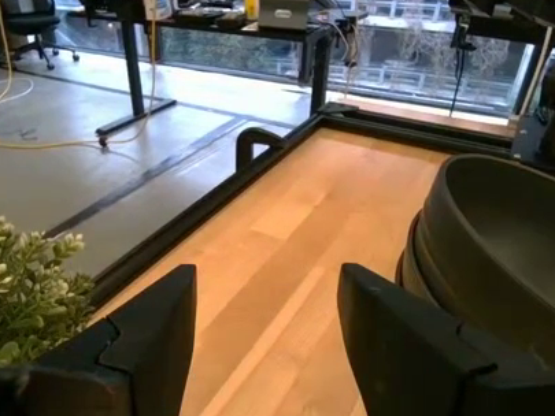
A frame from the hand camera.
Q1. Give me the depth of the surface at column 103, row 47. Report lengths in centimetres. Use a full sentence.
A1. From where the picture was taken, the surface at column 103, row 47 is about 428 cm away.

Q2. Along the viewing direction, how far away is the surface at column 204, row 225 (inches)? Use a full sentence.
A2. From the viewpoint of this photo, the surface at column 204, row 225 is 22 in away.

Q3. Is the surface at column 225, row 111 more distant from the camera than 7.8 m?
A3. No

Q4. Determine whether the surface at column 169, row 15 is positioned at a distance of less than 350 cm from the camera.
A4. Yes

